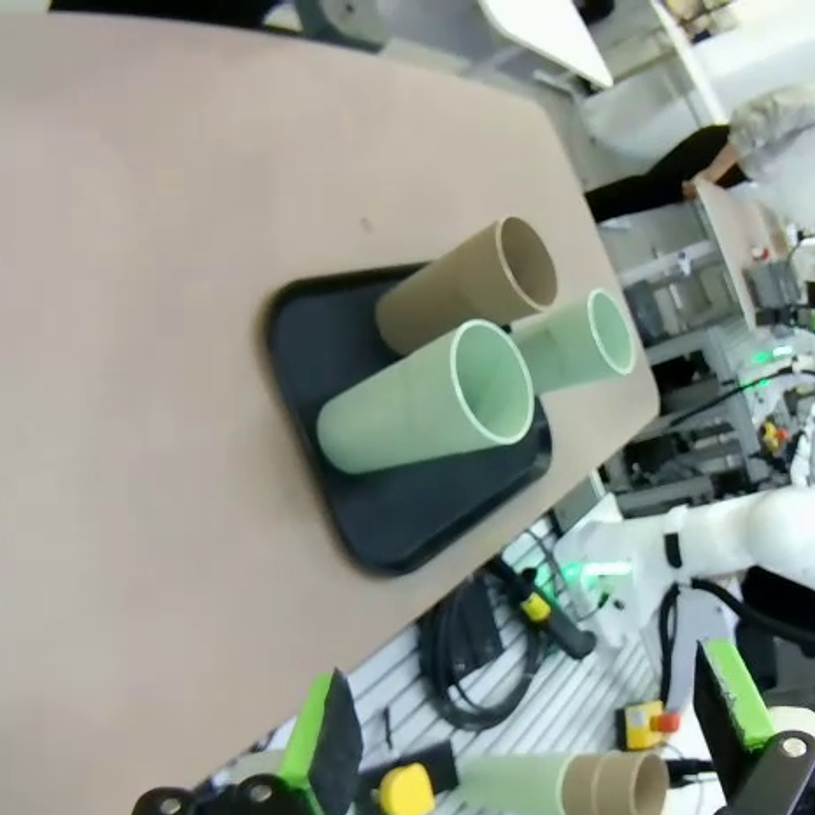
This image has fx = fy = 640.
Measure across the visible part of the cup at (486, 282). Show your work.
True size ≈ 17.0 cm
Edges: (381, 335), (547, 252)
Size in the image = √((547 − 381)² + (335 − 252)²) = 186 px
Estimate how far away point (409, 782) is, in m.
0.605
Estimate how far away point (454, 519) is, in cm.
60.7
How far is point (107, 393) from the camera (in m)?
0.367
